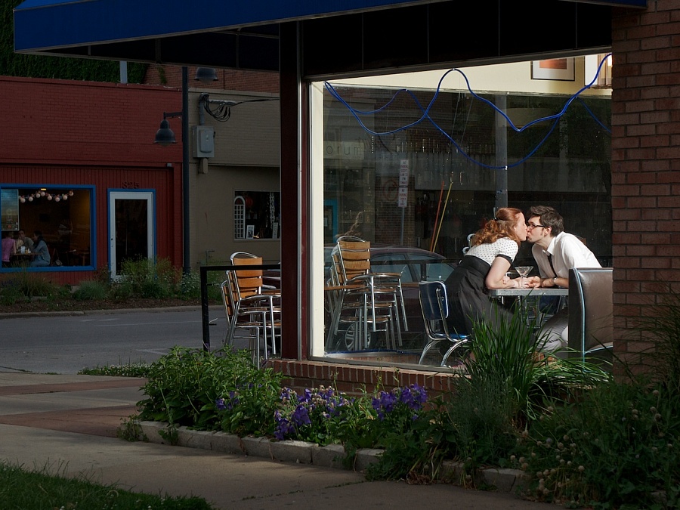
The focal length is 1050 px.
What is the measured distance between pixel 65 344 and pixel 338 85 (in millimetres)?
9095

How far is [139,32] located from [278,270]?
187 inches

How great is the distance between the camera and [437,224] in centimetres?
870

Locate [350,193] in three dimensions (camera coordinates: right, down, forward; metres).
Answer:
(0.09, -0.52, 8.98)

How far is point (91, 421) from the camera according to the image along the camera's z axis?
8.94m

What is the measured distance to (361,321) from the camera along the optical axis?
896 centimetres

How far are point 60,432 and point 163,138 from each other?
17.3 m

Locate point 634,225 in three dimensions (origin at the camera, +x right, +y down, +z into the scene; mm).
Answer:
(1913, -191, 6825)

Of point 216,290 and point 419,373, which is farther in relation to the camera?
point 216,290

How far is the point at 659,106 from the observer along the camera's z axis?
22.0ft

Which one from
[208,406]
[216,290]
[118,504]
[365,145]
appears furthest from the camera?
[216,290]

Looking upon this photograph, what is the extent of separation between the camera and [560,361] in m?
6.81

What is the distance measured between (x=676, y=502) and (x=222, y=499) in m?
2.44

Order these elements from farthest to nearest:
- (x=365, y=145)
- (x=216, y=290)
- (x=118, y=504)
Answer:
(x=216, y=290), (x=365, y=145), (x=118, y=504)

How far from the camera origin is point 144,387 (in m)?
8.18

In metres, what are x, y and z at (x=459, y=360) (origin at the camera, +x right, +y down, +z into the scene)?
(0.94, 0.83, 8.22)

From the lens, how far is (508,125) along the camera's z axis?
8.62 m

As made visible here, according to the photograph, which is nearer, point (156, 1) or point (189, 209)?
point (156, 1)

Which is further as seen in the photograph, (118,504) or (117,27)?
(117,27)

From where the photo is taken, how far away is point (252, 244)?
31236mm

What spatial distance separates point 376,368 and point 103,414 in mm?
2630

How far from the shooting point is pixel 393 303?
29.4 feet

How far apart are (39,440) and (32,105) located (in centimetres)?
2038
